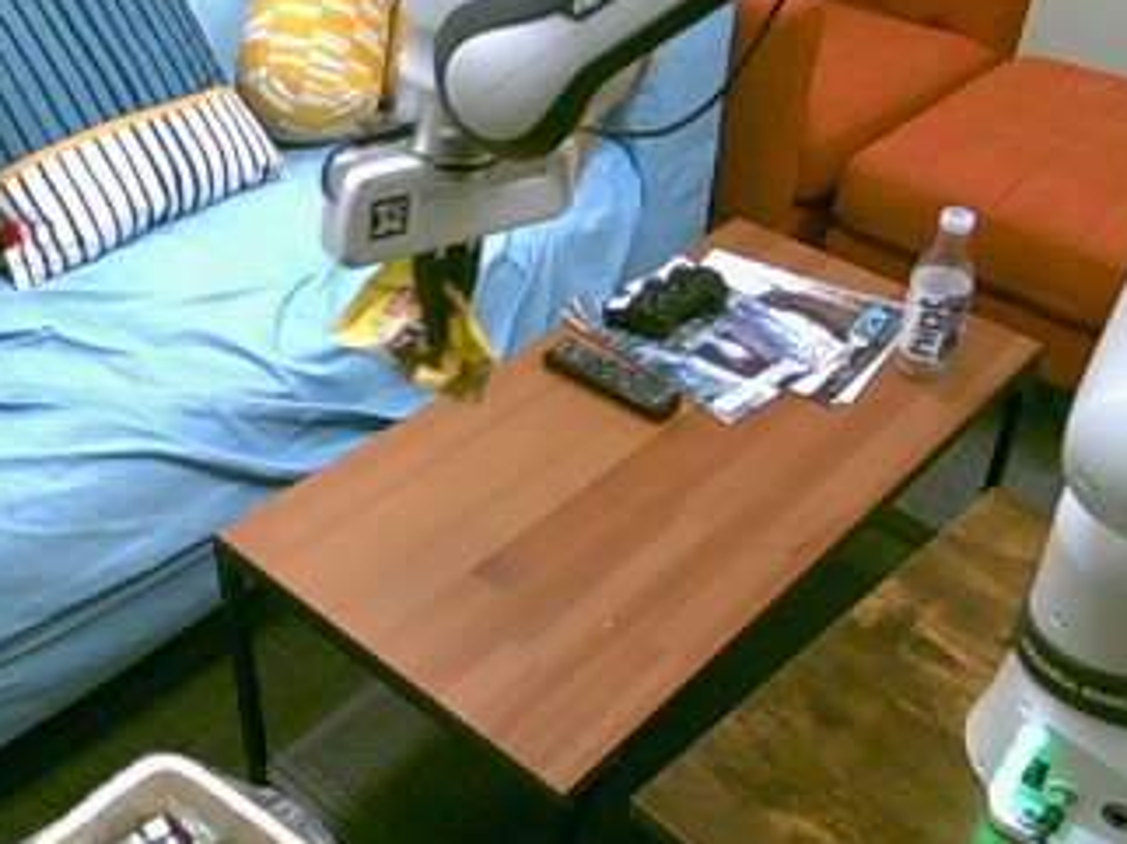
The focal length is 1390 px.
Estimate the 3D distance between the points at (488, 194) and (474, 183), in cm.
1.5
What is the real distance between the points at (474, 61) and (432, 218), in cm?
20.4
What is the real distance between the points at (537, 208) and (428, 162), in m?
0.114
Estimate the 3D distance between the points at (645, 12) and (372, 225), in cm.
27.7
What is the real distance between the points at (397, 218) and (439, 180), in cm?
4.0
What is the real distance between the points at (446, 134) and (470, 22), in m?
0.144
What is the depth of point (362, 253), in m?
0.957
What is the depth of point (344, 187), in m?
0.929
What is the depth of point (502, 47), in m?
0.780
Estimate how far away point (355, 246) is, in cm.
95.0
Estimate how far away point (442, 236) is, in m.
0.992
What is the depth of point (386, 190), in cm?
94.2
